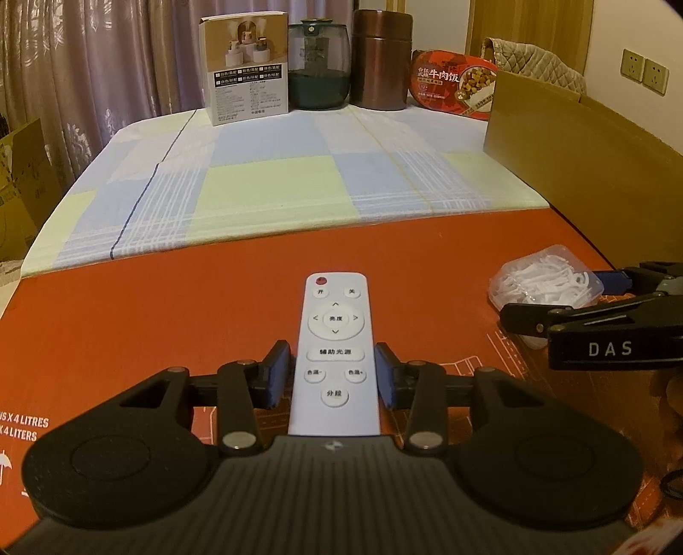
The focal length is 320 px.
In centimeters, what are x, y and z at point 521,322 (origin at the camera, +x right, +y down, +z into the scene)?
(10.8, 2.9, 15.9)

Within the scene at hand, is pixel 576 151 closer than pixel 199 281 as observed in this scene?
No

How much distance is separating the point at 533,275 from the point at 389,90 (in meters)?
0.46

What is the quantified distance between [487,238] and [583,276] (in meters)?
0.10

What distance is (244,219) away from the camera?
0.875 feet

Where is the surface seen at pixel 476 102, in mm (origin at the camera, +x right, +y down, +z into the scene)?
(281, -336, 524)

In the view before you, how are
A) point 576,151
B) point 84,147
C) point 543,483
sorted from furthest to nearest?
1. point 84,147
2. point 576,151
3. point 543,483

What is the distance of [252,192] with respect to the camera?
29.8cm

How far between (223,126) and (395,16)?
1.157 feet

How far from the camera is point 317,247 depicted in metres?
0.24

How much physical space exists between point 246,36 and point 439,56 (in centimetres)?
36.6

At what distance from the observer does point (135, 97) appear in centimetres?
106.0

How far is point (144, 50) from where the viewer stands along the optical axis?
905 mm

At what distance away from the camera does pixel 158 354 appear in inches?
6.59

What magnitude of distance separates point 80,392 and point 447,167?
41.8cm

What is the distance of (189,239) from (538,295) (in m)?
0.26

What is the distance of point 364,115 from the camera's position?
19.48 inches

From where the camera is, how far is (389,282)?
0.22m

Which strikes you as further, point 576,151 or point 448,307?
point 576,151

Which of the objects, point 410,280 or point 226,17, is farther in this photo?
point 226,17

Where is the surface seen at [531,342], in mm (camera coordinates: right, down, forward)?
(122, 43, 167)

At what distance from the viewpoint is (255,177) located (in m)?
0.32

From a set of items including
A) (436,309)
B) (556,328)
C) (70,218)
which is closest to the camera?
(556,328)
